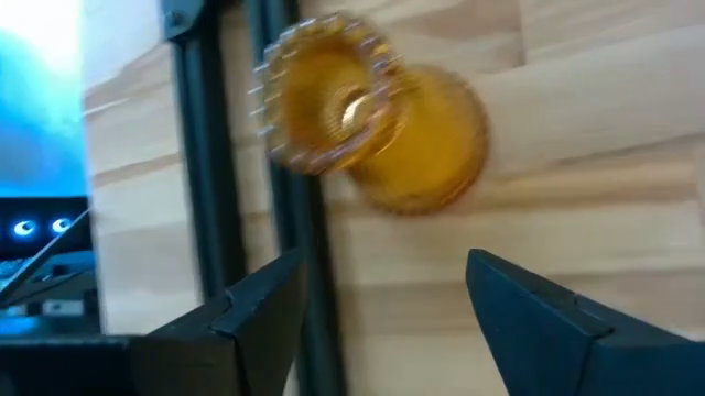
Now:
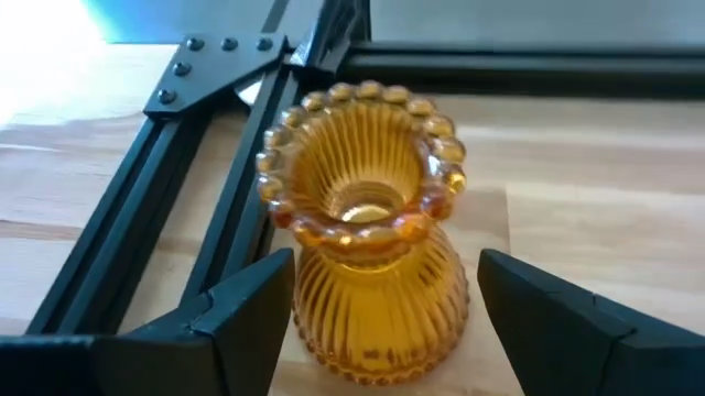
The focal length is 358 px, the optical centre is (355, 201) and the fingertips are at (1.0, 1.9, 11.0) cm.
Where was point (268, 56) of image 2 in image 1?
out of view
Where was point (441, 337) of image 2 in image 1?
[466, 162]
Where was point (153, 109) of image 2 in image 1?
[171, 35]
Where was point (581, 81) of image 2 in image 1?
out of view
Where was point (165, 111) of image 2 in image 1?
[181, 33]
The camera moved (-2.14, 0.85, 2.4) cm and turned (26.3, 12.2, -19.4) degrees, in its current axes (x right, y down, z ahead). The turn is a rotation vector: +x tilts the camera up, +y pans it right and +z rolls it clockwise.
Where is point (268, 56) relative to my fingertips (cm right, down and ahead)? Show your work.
Same point in image 1: out of view, so can't triangulate
Estimated depth ~ 18.7 cm
Right of the camera = (x - centre x) * depth / focal length = (268 - 355) * 18.7 / 358 = -4.5 cm
Down from the camera = (y - centre y) * depth / focal length = (56 - 201) * 18.7 / 358 = -7.6 cm
Offset = (right, down, depth) - fingertips = (-4.5, -7.6, 18.7) - (1.0, 1.9, 11.0) = (-5.5, -9.5, 7.7) cm
Between the fingers? no
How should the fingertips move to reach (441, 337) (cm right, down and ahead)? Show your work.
Same point in image 1: (466, 162)
Lens distortion: small
With the camera's turn undone = (466, 162) rotated by (-26.3, -12.2, 19.4) degrees = (370, 356)
Parallax in x = 370 - 441 = -71 px
Pixels from centre = 370 - 355 = 15 px
Depth = (focal length * move right - pixels from centre * move ahead) / parallax = (358 * (-2.14) - 15 * 2.4) / (-71) = (-766.12 - 36) / (-71) = -802.12 / (-71) = 11.3 cm
Right of the camera = (x - centre x) * depth / focal length = (441 - 355) * 11.3 / 358 = 2.7 cm
Down from the camera = (y - centre y) * depth / focal length = (337 - 201) * 11.3 / 358 = 4.3 cm
Offset = (right, down, depth) - fingertips = (2.7, 4.3, 11.3) - (1.0, 1.9, 11.0) = (1.7, 2.4, 0.3) cm
Between the fingers? no
